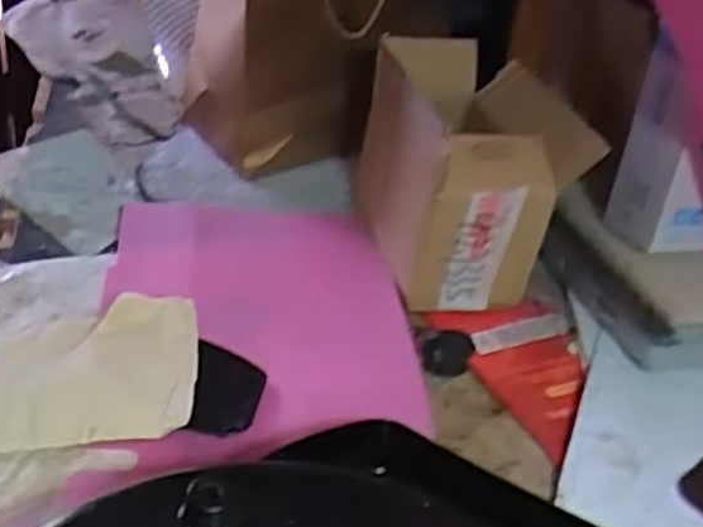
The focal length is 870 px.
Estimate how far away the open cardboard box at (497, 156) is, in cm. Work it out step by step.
Opposite edges: (468, 38), (468, 310)
Real size ≈ 23.3 cm
Apparent size = 310 - 38 = 272 px
Depth = focal length * real size / apparent size = 870 * 23.3 / 272 = 74.5 cm
